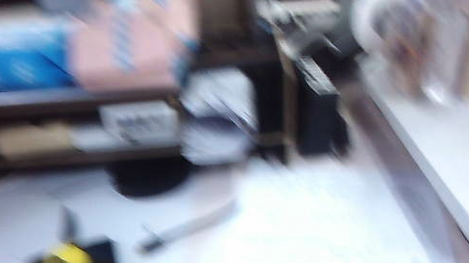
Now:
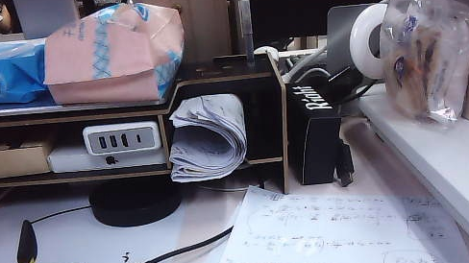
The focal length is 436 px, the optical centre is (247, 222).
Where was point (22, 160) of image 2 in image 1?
[52, 141]
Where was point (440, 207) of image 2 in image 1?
[427, 182]
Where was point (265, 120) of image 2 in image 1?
[270, 96]
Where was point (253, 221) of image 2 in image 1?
[258, 195]
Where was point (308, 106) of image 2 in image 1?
[309, 84]
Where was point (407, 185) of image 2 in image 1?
[399, 160]
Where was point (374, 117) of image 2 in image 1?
[372, 93]
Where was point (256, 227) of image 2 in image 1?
[260, 202]
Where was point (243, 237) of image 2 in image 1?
[249, 211]
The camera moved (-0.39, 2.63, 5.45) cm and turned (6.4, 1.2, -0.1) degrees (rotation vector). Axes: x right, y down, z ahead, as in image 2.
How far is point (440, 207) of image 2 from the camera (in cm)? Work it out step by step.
Match in image 1: (427, 182)
Lens distortion: small
With the camera's turn undone = (427, 182) rotated by (-6.4, -1.2, 0.1) degrees = (416, 231)
Disparity in x = 416 − 440 = -24 px
Pixels from centre = 416 − 247 = 169 px
Depth = (focal length × move right − pixels from centre × move ahead) ÷ disparity = (436 × (-0.39) − 169 × 5.45) ÷ (-24) = (-170.04 − 921.05) ÷ (-24) = -1091.09 ÷ (-24) = 45.5 cm
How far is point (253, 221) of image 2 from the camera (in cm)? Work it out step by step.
Match in image 1: (258, 195)
Lens distortion: small
With the camera's turn undone = (258, 195) rotated by (-6.4, -1.2, 0.1) degrees = (249, 244)
Disparity in y = 244 − 221 = 23 px
Pixels from centre = 244 − 222 = 22 px
Depth = (focal length × move down − pixels from centre × move ahead) ÷ disparity = (436 × 2.63 − 22 × 5.45) ÷ 23 = (1146.68 − 119.9) ÷ 23 = 1026.78 ÷ 23 = 44.6 cm
